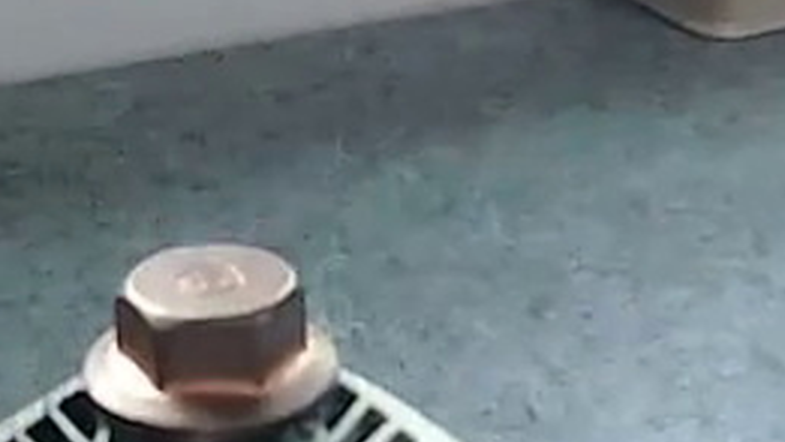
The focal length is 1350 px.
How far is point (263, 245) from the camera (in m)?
0.461
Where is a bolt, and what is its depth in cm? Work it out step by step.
Location: (212, 317)
Edges: (115, 320), (305, 320)
Size in the image = 305 - 115 = 190 px
Actual size: about 1.7 cm
Distance = focal length * actual size / size in the image = 1350 * 1.7 / 190 = 12.1 cm
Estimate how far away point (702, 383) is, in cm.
42.1
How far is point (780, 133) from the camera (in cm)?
57.4
